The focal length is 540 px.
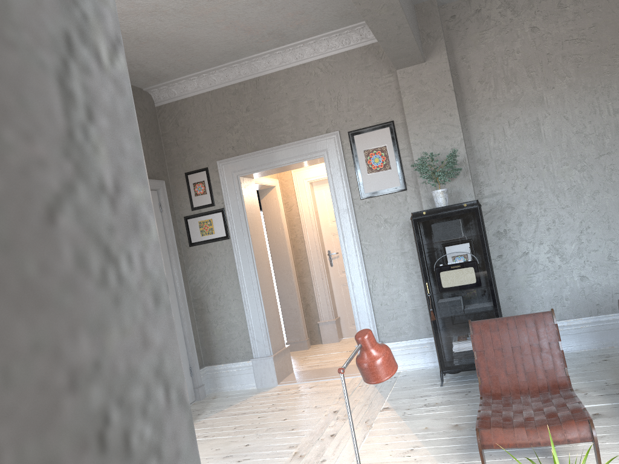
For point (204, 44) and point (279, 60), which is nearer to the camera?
point (204, 44)

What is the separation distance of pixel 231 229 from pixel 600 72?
3.75 m

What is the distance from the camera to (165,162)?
19.0ft

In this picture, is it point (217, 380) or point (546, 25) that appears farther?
point (217, 380)

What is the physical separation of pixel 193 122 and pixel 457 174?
2.86 m

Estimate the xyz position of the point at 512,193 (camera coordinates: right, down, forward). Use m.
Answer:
(1.62, -0.35, 4.83)

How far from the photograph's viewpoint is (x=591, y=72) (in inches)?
181

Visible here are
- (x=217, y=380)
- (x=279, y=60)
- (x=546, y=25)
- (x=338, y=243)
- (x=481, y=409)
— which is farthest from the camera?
(x=338, y=243)

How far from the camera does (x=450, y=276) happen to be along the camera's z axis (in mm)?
4396

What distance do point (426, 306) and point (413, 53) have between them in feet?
7.52

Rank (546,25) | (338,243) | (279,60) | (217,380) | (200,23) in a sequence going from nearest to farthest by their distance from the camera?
(200,23)
(546,25)
(279,60)
(217,380)
(338,243)

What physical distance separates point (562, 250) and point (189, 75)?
3.99 metres

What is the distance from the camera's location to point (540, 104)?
4.73 m

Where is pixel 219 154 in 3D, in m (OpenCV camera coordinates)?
(-1.18, -0.81, 5.62)

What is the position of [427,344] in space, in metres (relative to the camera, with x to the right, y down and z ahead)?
(0.89, 1.06, 5.05)

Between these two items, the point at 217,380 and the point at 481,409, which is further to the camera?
the point at 217,380

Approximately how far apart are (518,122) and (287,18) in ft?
7.32

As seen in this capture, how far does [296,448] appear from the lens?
367 cm

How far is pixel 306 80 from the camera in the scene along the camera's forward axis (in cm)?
532

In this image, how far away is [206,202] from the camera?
5672 mm

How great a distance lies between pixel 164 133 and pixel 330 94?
1890 mm

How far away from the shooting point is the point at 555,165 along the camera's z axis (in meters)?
4.71

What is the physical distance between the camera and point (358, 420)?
4.00m
